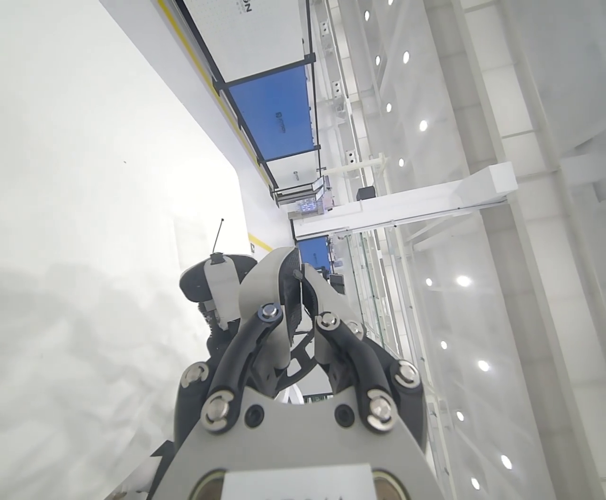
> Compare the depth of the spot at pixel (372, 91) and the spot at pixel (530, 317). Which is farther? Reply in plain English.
Seen from the camera, of the spot at pixel (372, 91) and the spot at pixel (530, 317) the further one is the spot at pixel (372, 91).
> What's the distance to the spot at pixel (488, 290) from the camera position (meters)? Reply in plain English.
The distance from the camera to the spot at pixel (488, 290) is 3.22 m.
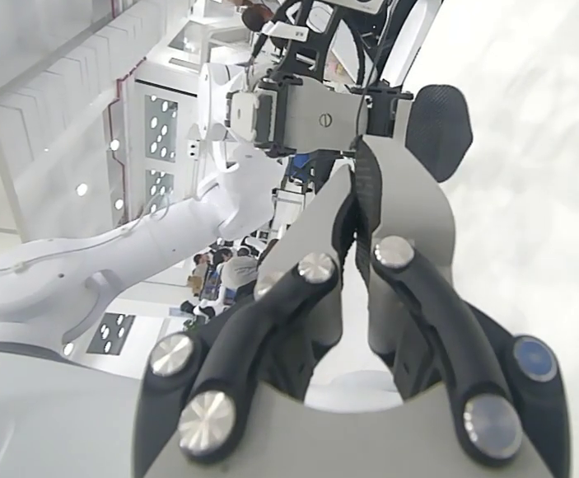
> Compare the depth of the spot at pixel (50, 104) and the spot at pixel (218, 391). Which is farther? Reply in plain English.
Seen from the camera, of the spot at pixel (50, 104) and the spot at pixel (218, 391) the further one is the spot at pixel (50, 104).
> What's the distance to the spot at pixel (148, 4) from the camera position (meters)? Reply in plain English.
The distance from the camera to the spot at pixel (148, 4) is 5.29 m.
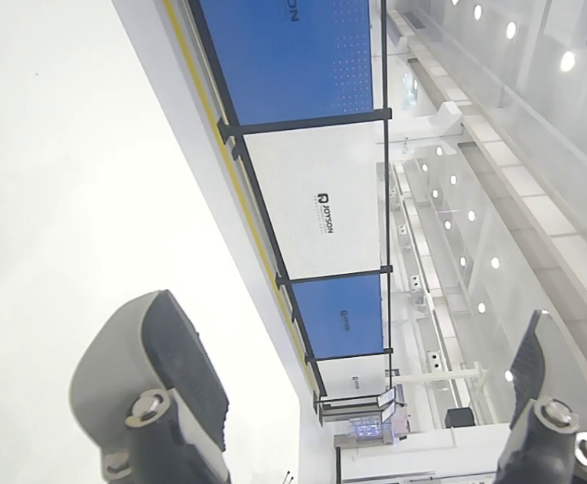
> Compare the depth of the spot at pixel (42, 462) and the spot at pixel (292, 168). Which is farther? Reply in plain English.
Seen from the camera, of the spot at pixel (42, 462) and the spot at pixel (292, 168) the further one is the spot at pixel (292, 168).
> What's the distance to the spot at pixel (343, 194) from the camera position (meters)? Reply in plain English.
The distance from the camera to the spot at pixel (343, 194) is 2.58 m.
